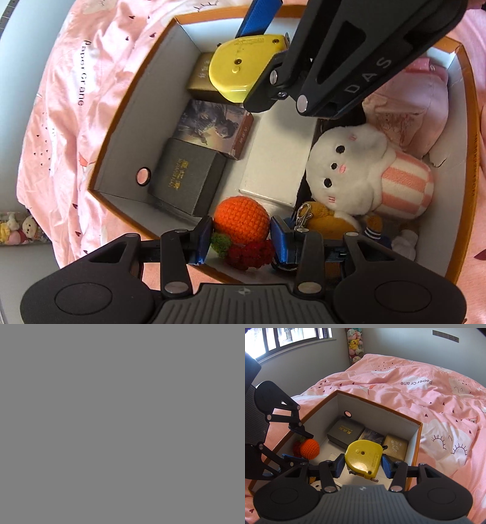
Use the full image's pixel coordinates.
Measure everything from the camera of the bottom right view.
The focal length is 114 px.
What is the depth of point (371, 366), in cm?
81.3
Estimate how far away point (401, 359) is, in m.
0.849
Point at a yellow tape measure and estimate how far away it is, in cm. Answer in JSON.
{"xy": [363, 457], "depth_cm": 13.8}
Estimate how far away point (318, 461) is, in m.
0.257
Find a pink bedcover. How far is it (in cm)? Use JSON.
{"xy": [433, 395], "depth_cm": 42.6}
